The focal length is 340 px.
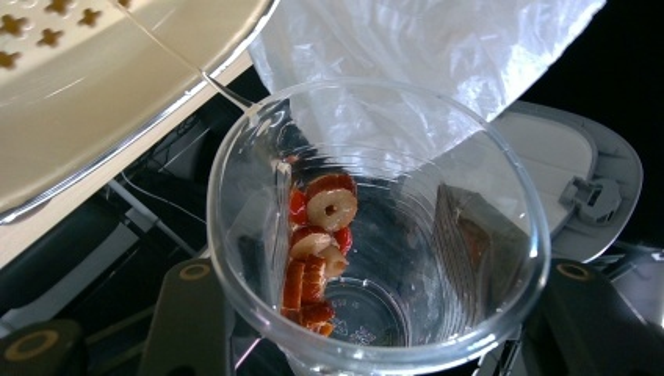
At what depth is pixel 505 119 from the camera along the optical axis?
38.8 centimetres

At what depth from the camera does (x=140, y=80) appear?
0.17 metres

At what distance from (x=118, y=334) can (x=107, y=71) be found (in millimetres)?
156

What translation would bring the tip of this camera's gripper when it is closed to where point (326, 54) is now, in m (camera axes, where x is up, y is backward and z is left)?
(0.095, -0.106, 0.012)

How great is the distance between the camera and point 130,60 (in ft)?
0.58

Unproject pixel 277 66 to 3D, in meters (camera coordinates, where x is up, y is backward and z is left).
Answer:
(0.089, -0.246, 0.038)

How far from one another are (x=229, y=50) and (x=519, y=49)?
0.510ft

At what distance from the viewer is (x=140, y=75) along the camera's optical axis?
0.573 ft

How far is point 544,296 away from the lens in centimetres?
6.8

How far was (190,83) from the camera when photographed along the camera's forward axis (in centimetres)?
17.8

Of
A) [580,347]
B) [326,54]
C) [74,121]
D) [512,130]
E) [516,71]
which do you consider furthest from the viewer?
[512,130]

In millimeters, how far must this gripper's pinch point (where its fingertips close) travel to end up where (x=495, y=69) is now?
132

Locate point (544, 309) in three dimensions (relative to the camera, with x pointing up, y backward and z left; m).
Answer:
(-0.024, -0.067, -0.042)

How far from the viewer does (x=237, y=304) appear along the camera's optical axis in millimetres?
67

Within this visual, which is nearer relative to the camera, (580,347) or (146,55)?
(580,347)

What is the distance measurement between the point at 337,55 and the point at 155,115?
0.11 metres

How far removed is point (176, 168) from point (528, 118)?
203.7 cm

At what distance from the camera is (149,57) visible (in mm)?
178

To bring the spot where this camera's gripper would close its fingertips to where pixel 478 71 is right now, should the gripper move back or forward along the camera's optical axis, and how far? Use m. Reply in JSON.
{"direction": "forward", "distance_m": 0.074}

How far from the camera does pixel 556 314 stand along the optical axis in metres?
0.06

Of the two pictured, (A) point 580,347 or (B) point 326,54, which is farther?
(B) point 326,54

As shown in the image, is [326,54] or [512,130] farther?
[512,130]

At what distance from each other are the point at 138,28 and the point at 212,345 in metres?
0.18

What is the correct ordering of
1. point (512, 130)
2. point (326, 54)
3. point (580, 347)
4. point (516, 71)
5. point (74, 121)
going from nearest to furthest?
point (580, 347) → point (74, 121) → point (516, 71) → point (326, 54) → point (512, 130)

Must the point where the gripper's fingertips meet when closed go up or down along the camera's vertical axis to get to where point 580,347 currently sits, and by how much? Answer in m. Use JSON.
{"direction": "down", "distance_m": 0.017}

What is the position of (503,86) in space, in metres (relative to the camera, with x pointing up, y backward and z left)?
(0.057, -0.190, -0.097)

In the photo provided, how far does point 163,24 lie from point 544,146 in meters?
0.38
